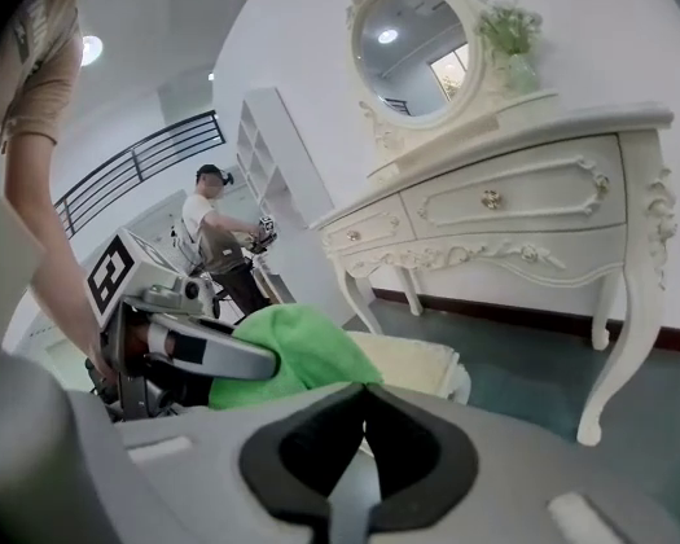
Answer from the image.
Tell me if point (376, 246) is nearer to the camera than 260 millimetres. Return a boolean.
False
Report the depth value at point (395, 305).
Approx. 1418 millimetres.
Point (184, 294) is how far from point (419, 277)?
Approx. 1152 millimetres.
